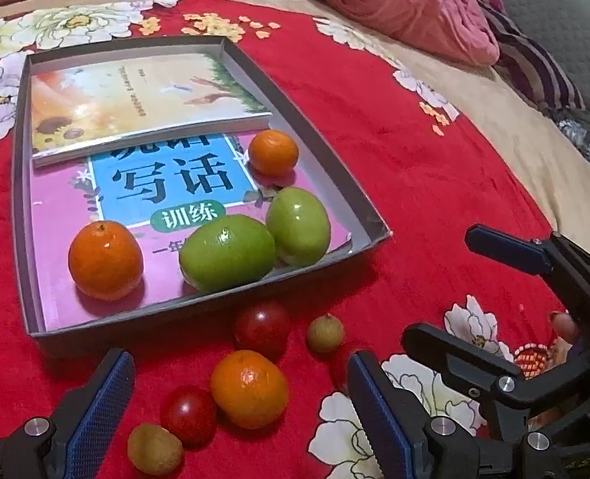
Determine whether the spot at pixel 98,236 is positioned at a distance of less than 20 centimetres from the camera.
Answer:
yes
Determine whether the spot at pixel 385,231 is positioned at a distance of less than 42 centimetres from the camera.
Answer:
yes
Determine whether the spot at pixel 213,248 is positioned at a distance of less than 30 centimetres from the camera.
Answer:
yes
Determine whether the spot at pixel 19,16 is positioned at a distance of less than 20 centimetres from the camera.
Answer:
no
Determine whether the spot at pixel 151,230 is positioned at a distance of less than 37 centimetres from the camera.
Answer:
yes
